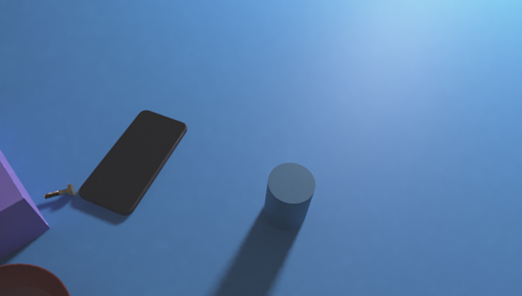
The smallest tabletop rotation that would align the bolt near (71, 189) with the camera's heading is 65 deg.
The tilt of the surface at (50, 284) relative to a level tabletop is 56 deg.
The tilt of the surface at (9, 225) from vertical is 0 deg.
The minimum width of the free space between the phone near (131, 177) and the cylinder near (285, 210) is 13.7 cm.
